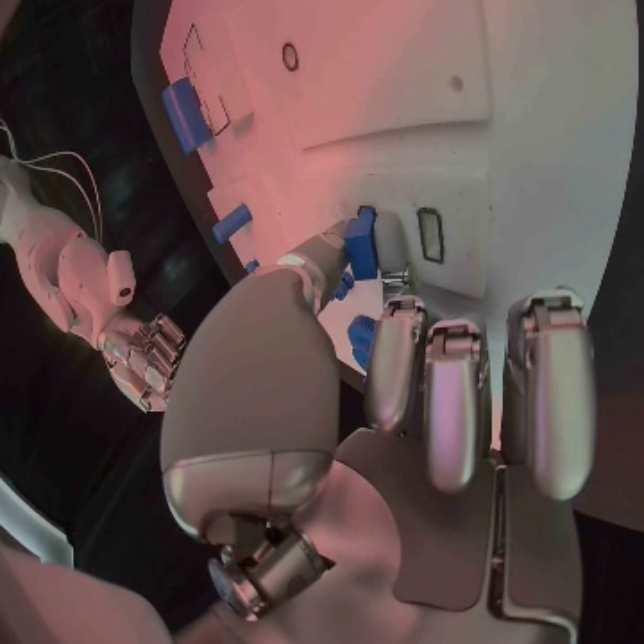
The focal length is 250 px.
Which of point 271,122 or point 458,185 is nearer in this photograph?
point 458,185

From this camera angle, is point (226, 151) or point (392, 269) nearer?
point (392, 269)

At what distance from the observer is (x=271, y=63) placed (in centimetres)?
10.5

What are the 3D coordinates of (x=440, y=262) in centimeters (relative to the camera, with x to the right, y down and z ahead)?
(5.8, -2.3, 10.9)

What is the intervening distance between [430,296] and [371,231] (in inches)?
2.03

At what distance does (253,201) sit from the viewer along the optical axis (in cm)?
21.5

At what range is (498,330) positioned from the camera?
0.112 m

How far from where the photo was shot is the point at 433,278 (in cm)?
11.9

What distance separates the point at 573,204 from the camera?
0.052 meters

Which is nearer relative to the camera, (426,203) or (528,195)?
(528,195)

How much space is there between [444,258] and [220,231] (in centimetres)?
19.0

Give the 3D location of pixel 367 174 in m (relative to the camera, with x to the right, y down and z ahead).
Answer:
(0.021, -0.057, 0.109)

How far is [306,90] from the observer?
10.1 centimetres

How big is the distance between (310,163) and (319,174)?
0.012 meters

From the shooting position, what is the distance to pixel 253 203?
217 mm

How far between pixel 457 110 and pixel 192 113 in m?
0.236

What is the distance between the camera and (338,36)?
73mm

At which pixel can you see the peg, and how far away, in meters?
(362,244), 0.117 meters
